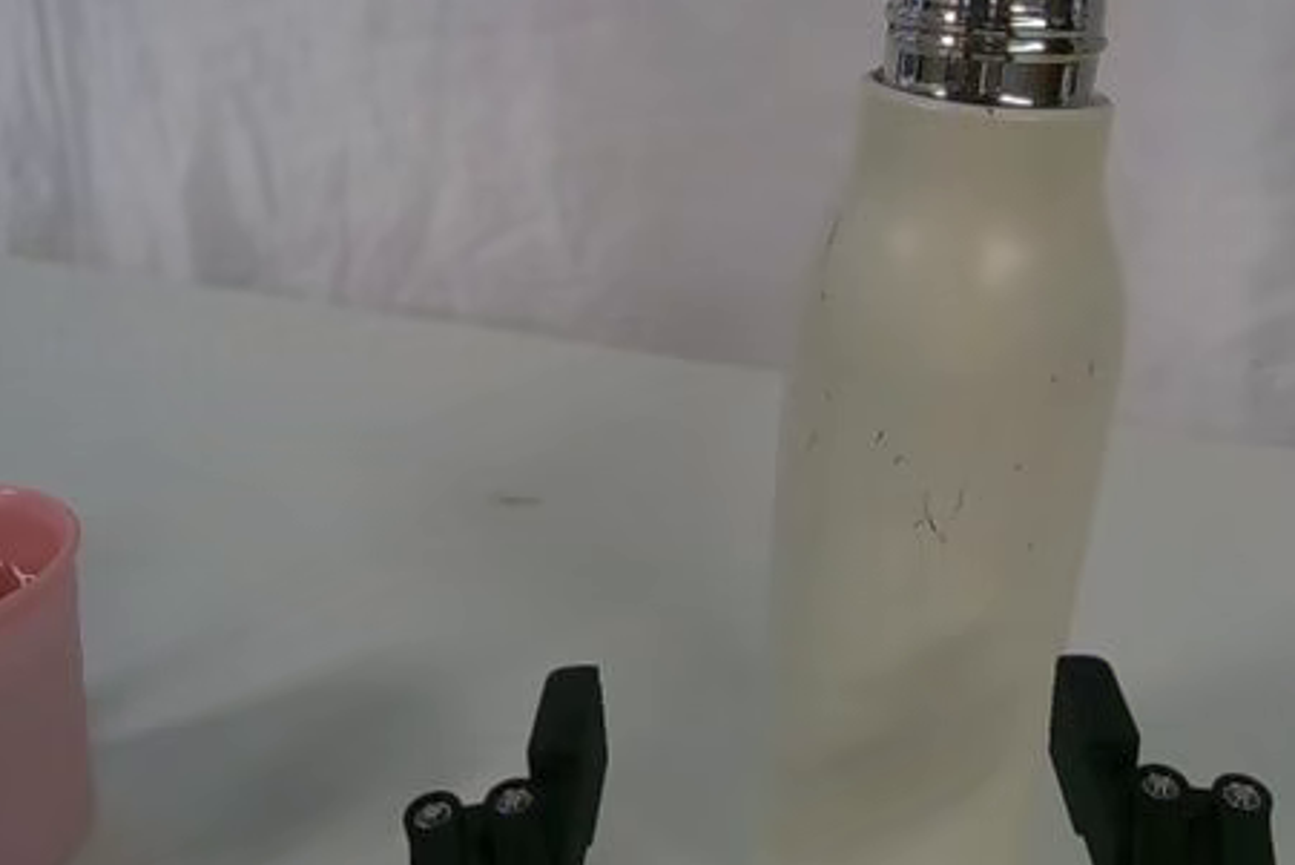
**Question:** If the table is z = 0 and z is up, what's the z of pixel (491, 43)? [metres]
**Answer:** Its height is 0.143m.

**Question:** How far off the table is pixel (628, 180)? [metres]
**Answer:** It's 0.075m up.

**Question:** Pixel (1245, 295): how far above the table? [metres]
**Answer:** Its height is 0.050m.

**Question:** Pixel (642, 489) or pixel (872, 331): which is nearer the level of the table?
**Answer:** Pixel (642, 489) is lower.

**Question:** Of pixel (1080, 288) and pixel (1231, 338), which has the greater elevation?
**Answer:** Pixel (1080, 288) is higher.

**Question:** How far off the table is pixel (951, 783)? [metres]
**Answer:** Its height is 0.065m.

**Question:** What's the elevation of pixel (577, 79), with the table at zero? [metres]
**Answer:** It's 0.128m up.

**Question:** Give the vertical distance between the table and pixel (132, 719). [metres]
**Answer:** It's 0.000m up.

